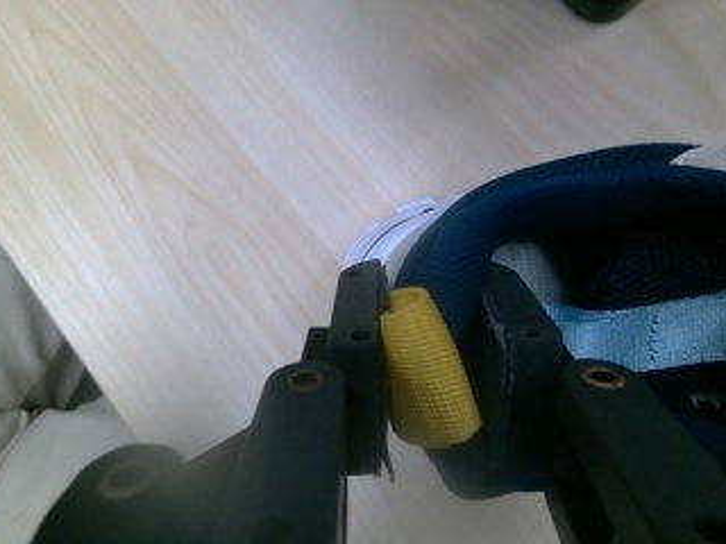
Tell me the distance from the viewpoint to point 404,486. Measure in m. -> From the viewpoint of this photo, point 404,486 is 0.175 meters away.
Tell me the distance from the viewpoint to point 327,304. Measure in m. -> From the viewpoint of this photo, point 327,304 is 0.185 meters away.
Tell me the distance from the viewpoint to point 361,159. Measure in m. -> From the viewpoint of this photo, point 361,159 is 0.187 meters away.
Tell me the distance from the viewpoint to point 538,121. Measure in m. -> From the viewpoint of this photo, point 538,121 is 0.174 meters away.
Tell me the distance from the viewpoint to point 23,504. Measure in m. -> From the viewpoint of this photo, point 23,504 is 0.303 meters away.
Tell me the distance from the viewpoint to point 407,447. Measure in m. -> From the viewpoint of this photo, point 407,447 is 0.175 meters away.
